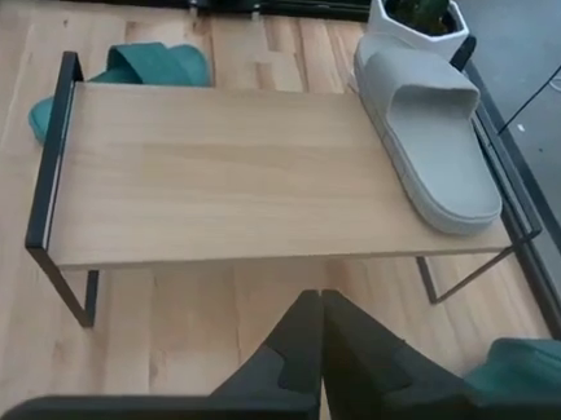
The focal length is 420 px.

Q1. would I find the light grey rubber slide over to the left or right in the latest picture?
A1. Right.

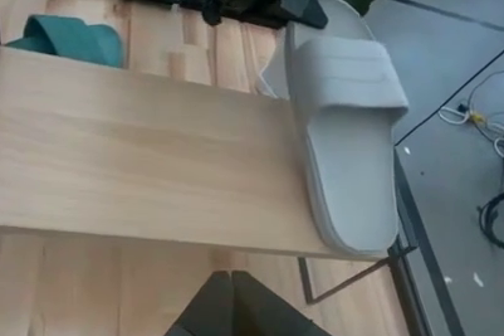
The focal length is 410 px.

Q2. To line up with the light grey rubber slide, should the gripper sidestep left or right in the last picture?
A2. Right.

